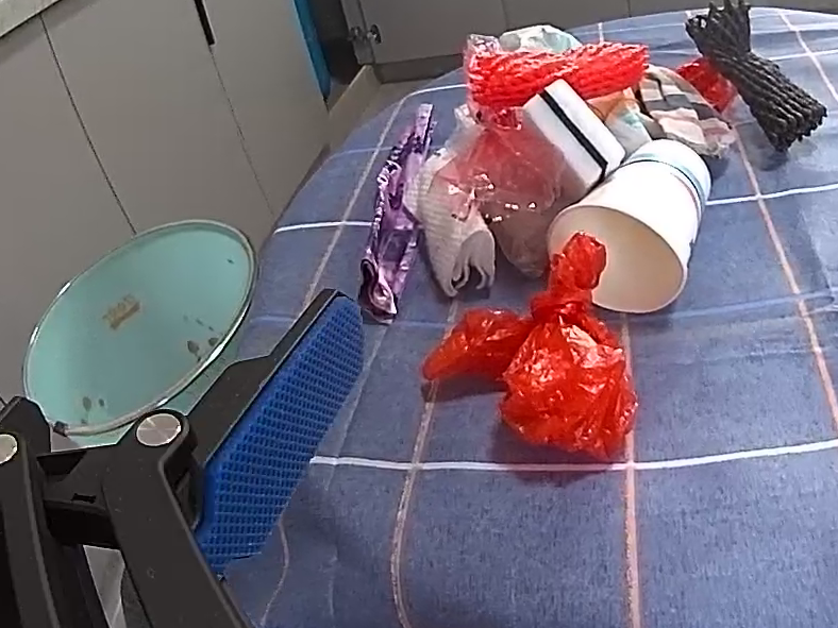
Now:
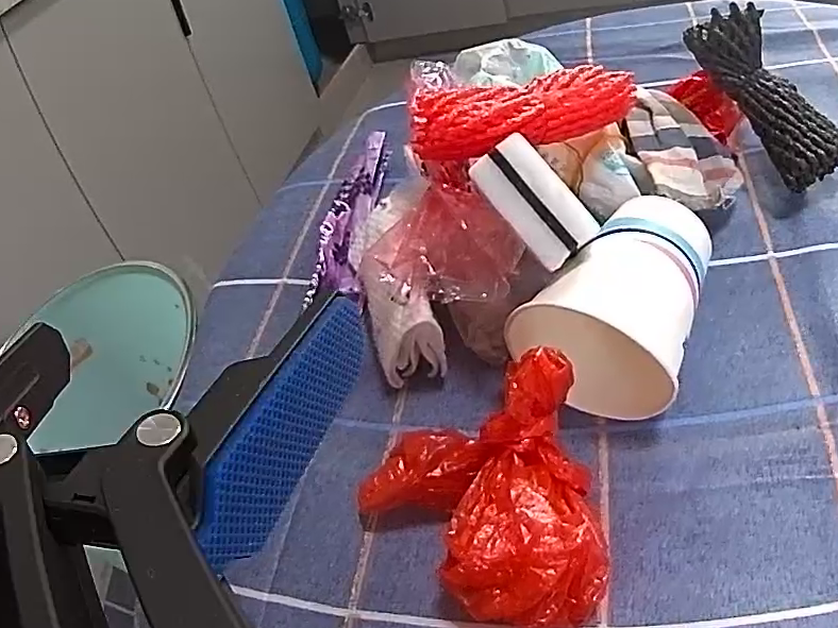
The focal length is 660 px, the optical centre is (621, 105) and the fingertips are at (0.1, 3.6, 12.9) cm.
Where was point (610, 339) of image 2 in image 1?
[636, 232]
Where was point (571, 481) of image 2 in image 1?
[604, 339]
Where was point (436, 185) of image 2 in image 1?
[491, 126]
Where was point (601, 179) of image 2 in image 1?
[619, 131]
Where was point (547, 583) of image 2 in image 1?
[590, 400]
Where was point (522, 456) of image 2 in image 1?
[566, 318]
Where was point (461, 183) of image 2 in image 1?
[511, 122]
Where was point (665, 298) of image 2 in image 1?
[678, 208]
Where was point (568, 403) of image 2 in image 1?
[598, 291]
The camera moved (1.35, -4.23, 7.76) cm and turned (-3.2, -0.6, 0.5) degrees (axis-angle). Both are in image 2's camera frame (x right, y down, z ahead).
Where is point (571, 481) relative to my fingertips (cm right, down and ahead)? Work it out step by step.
Same point in image 1: (604, 339)
Lens distortion: too large to triangulate
Depth by eye ≈ 18.7 cm
Right of the camera ≈ -1.6 cm
Down from the camera ≈ 12.1 cm
Offset = (right, down, depth) - fingertips = (-1.6, 12.1, 18.7) - (0.1, 3.6, 12.9) = (-1.7, 8.5, 5.8) cm
Is that point where the fingertips would close? no
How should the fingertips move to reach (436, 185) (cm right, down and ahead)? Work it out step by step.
Same point in image 1: (491, 126)
Lens distortion: small
Corrected for the turn = (491, 126) rotated by (3.2, 0.6, -0.5) degrees = (498, 90)
Disparity in y = 90 - 185 = -95 px
Pixels from centre = 90 - 105 = -15 px
Depth = (focal length × move down - pixels from centre × move ahead) / disparity = (660 × (-4.23) - (-15) × 7.76) / (-95) = (-2791.8 - (-116.4)) / (-95) = -2675.4 / (-95) = 28.2 cm
Right of the camera ≈ -8.2 cm
Down from the camera ≈ 3.5 cm
Offset = (right, down, depth) - fingertips = (-8.2, 3.5, 28.2) - (0.1, 3.6, 12.9) = (-8.3, -0.1, 15.3) cm
Is that point where the fingertips would close? no
